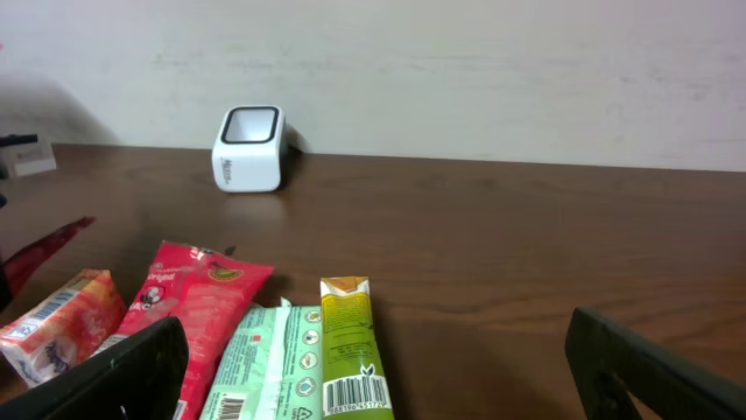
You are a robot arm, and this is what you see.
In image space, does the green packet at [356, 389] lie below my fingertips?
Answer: yes
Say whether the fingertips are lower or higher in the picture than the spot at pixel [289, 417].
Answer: higher
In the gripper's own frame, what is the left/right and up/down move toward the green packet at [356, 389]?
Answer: 0.7 cm to the left, 10.0 cm down
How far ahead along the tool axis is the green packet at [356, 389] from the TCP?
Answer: approx. 7.1 cm
